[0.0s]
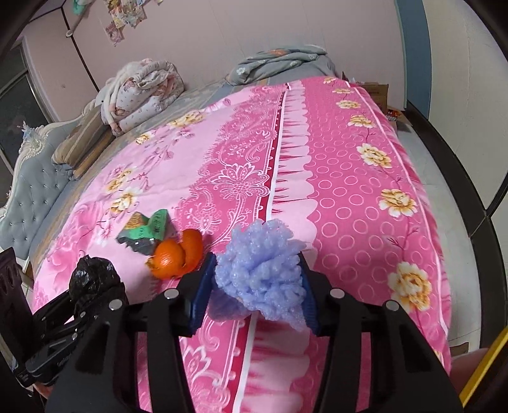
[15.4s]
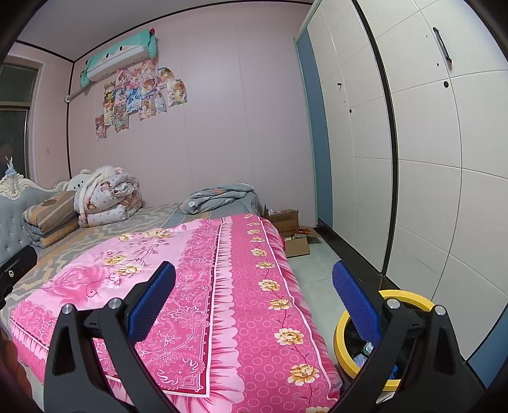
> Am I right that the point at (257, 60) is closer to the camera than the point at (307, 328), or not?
No
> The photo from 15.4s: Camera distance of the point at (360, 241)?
In camera coordinates, the point at (360, 241) has a depth of 113.7 centimetres.
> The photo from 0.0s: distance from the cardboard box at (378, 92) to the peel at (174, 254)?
The direct distance between the cardboard box at (378, 92) and the peel at (174, 254) works out to 132.2 centimetres.
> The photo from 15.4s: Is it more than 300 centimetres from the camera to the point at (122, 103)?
No
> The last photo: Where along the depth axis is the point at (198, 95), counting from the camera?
The point at (198, 95) is at a depth of 161.2 centimetres.
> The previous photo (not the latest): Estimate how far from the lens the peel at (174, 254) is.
The z-distance from the camera to the peel at (174, 254) is 17.4 centimetres.
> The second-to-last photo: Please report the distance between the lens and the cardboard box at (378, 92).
The cardboard box at (378, 92) appears at a camera distance of 87.4 centimetres.
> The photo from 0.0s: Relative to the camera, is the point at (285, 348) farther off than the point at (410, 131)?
No
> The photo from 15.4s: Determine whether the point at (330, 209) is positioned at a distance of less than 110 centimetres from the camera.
No
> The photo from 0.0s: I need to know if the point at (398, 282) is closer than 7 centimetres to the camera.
No
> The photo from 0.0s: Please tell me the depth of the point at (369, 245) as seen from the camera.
The distance between the lens and the point at (369, 245) is 14.7 centimetres.
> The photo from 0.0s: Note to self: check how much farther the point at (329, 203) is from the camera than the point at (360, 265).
The front-to-back separation from the point at (360, 265) back to the point at (329, 203) is 4.8 centimetres.
